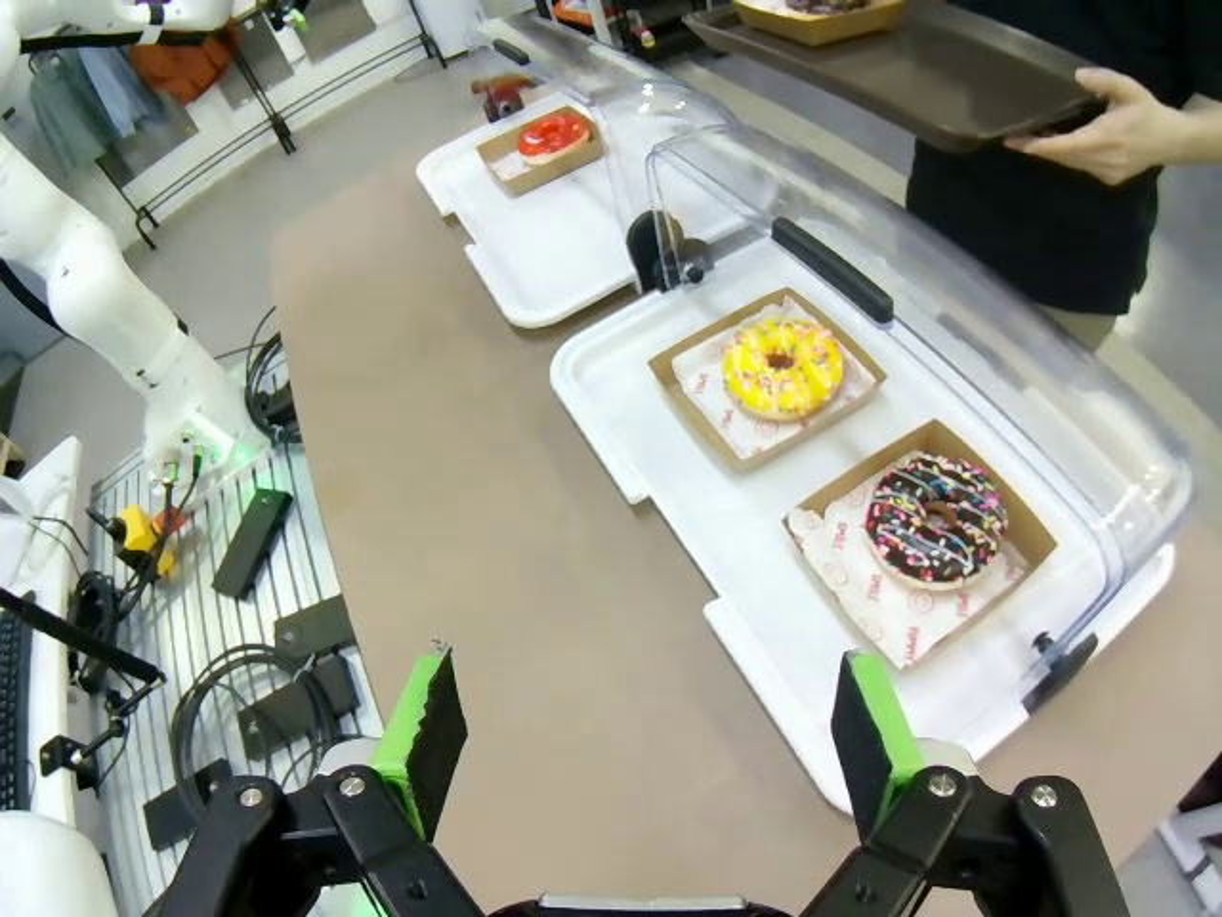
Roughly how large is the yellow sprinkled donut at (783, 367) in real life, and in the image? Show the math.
Actual size: about 9.2 cm
Opposite edges: (724, 370), (842, 370)
Size in pixels = 842 - 724 = 118 px
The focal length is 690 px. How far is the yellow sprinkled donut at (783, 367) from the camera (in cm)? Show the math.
Distance from the camera = focal length * actual size / size in pixels = 690 * 9.2 / 118 = 53.8 cm
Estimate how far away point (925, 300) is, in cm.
33.9
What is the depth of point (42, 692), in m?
0.66
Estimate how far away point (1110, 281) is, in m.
0.55
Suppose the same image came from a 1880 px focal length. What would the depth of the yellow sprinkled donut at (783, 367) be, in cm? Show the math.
Distance from the camera = focal length * actual size / size in pixels = 1880 * 9.2 / 118 = 146.6 cm
